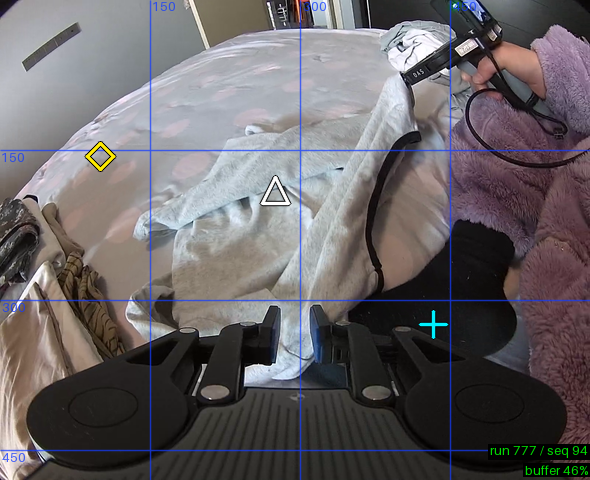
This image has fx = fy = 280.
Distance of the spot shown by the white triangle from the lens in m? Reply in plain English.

It's about 0.310 m away.

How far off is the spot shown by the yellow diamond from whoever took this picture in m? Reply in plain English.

Around 0.556 m.

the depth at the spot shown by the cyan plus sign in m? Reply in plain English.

It's roughly 0.195 m from the lens.

